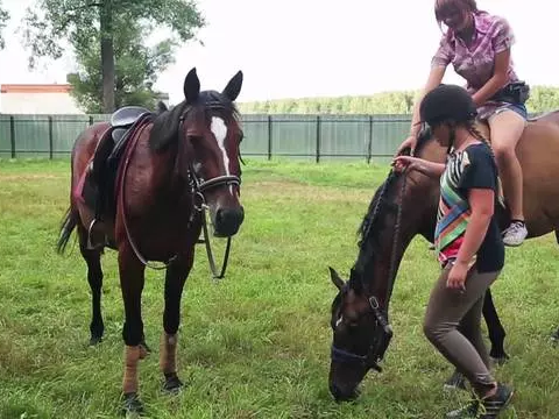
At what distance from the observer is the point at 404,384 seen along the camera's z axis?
373cm

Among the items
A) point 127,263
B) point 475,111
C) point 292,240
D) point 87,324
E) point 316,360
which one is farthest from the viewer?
point 292,240

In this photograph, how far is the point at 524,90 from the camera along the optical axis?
12.8 ft

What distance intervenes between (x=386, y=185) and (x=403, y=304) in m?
2.34

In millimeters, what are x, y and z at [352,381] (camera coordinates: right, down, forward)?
(373, 879, 3255)

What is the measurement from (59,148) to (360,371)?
24.1 meters

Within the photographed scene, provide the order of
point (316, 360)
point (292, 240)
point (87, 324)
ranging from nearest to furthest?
point (316, 360), point (87, 324), point (292, 240)

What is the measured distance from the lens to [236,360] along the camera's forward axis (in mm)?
4145

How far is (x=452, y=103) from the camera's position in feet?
9.20

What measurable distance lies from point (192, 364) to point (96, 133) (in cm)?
201

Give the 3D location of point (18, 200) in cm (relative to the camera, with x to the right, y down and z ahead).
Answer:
(-462, -15, 1124)

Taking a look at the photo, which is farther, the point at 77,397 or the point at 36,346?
the point at 36,346

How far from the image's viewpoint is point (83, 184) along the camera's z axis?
4.20 metres

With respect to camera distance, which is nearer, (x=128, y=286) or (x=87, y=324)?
(x=128, y=286)

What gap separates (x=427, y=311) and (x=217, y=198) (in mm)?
1121

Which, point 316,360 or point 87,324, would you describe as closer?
point 316,360

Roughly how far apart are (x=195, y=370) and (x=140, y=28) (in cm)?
3000

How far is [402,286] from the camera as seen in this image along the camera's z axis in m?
5.87

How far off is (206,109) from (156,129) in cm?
42

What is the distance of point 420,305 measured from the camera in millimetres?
5384

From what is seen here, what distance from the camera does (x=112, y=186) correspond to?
3822 mm

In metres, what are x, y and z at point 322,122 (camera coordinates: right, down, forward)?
(1.60, -3.27, 24.00)

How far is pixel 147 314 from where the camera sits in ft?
16.8
